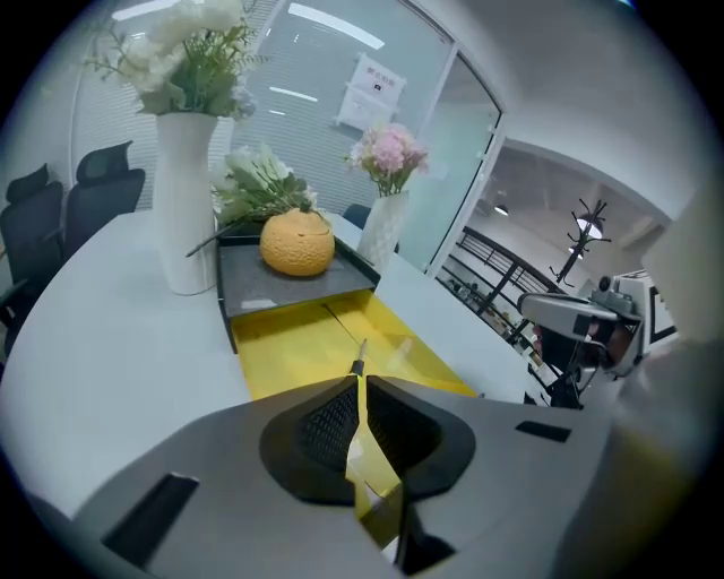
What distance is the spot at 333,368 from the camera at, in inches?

around 7.5 in

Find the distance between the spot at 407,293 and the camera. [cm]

around 40.5 cm

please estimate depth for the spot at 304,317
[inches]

around 9.2 in

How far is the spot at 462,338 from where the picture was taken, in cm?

around 32.6 cm

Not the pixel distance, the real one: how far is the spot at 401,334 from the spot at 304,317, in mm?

around 139 mm

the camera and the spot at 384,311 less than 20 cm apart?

nope

